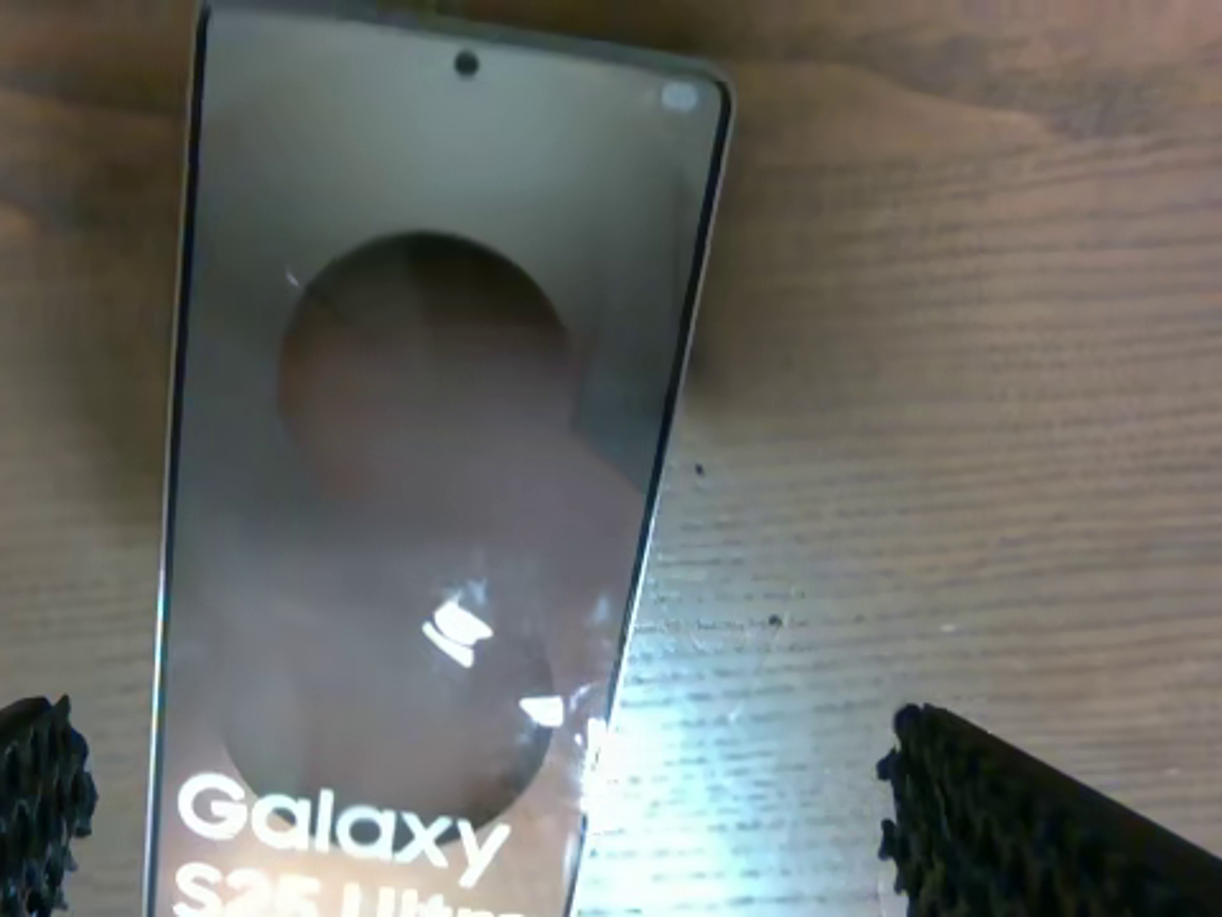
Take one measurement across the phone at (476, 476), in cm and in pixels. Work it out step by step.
Actual span ≈ 7.5 cm
Edges: (170, 456), (655, 488)
Span in pixels = √((655 - 170)² + (488 - 456)²) = 486 px
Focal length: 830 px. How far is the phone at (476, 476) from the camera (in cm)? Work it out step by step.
Distance from the camera = focal length · actual span / span in pixels = 830 · 7.5 / 486 = 12.8 cm
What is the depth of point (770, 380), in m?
0.137
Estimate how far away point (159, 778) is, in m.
0.140
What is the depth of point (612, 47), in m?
0.118
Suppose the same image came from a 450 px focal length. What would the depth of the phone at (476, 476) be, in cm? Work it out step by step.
Distance from the camera = focal length · actual span / span in pixels = 450 · 7.5 / 486 = 6.9 cm
